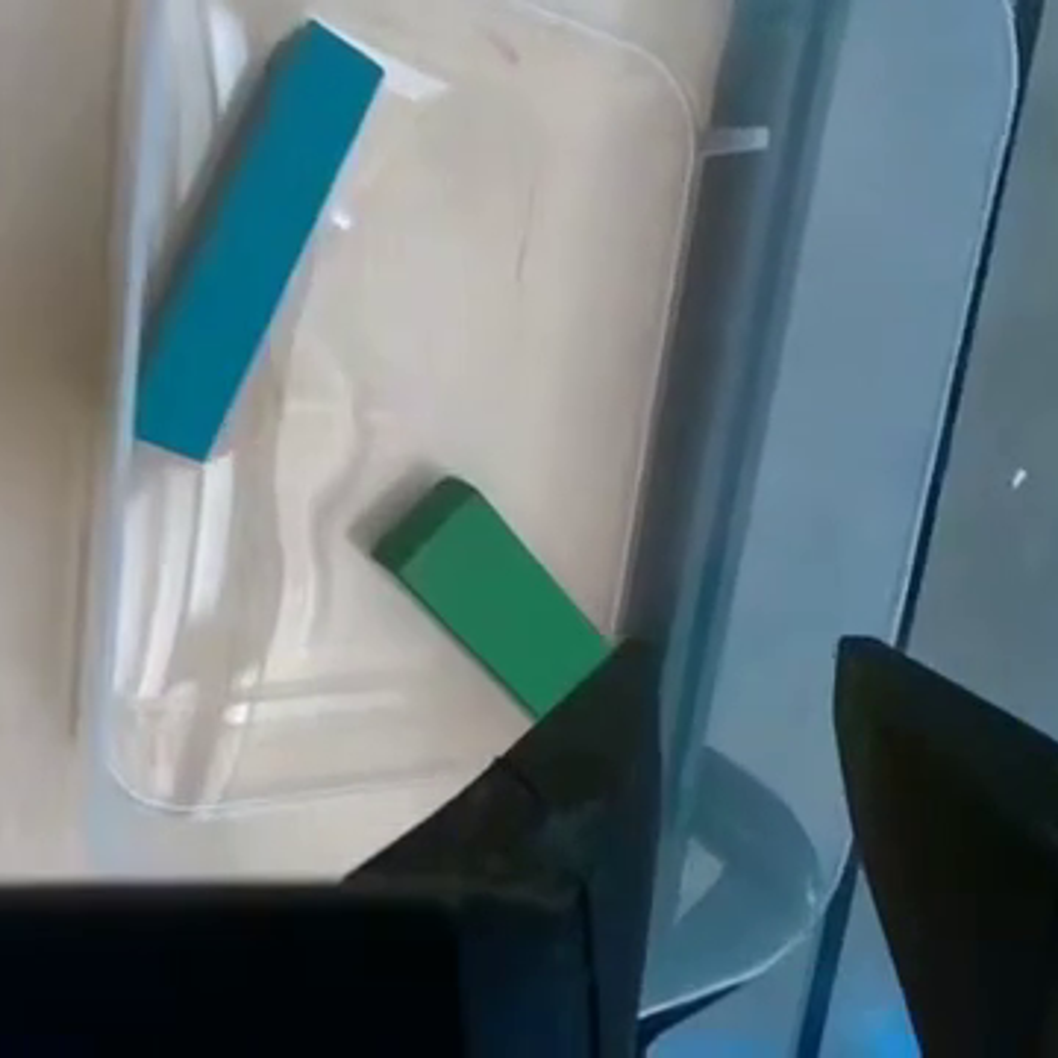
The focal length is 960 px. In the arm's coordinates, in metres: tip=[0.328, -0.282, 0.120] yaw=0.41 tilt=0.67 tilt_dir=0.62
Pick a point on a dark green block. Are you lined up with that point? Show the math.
Dark green block: pixel (454, 553)
Spot straight below the gripper: (351, 513)
Gap right in the image ≈ 0.014 m
Gap up in the image ≈ -0.006 m
Image right, in the arm's axes = (cos(yaw), sin(yaw)) = (cos(0.41), sin(0.41)) = (0.917, 0.399)
Image up, in the arm's axes = (-sin(yaw), cos(yaw)) = (-0.399, 0.917)
Move = gap right · image right + gap up · image up = 0.014 · (0.917, 0.399) + (-0.006) · (-0.399, 0.917) = (0.015, 0.000) m
New position = tip + move = (0.328, -0.282) + (0.015, 0.000) = (0.343, -0.282) m
Length of the move = √(0.015² + 0.000²) = 0.015 m
Lined up (within 0.02 m)? 0.015 < 0.02, so yes
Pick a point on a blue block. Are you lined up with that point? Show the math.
Blue block: pixel (271, 186)
Spot straight below the gripper: (351, 513)
Gap right in the image ≈ -0.020 m
Gap up in the image ≈ 0.062 m
Image right, in the arm's axes = (cos(yaw), sin(yaw)) = (cos(0.41), sin(0.41)) = (0.917, 0.399)
Image up, in the arm's axes = (-sin(yaw), cos(yaw)) = (-0.399, 0.917)
Move = gap right · image right + gap up · image up = -0.020 · (0.917, 0.399) + 0.062 · (-0.399, 0.917) = (-0.043, 0.049) m
New position = tip + move = (0.328, -0.282) + (-0.043, 0.049) = (0.285, -0.233) m
Length of the move = √((-0.043)² + 0.049²) = 0.065 m
Lined up (within 0.02 m)? 0.065 ≥ 0.02, so no
